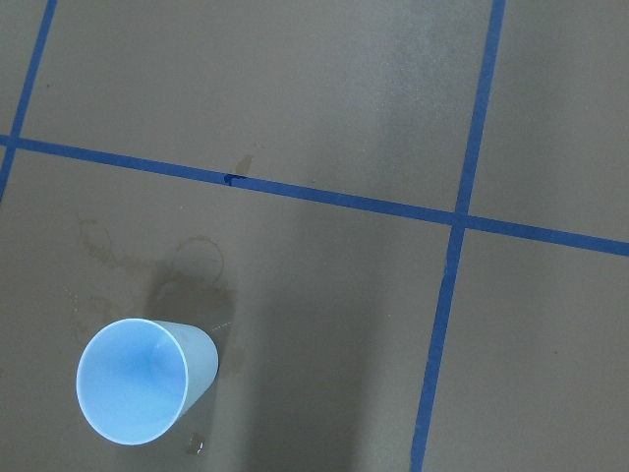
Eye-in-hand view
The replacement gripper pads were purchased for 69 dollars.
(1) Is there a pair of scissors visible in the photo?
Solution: No
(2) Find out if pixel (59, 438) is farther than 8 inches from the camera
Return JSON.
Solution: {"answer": true}
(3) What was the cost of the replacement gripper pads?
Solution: The replacement gripper pads cost 69 dollars.
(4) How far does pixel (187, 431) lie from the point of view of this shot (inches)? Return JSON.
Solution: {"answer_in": 14.2}
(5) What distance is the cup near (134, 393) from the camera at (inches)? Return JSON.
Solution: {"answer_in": 13.1}
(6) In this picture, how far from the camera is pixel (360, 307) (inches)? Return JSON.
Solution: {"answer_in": 13.9}
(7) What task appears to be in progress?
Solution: Possibly picking up or moving a cup
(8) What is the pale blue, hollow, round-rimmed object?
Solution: A cup
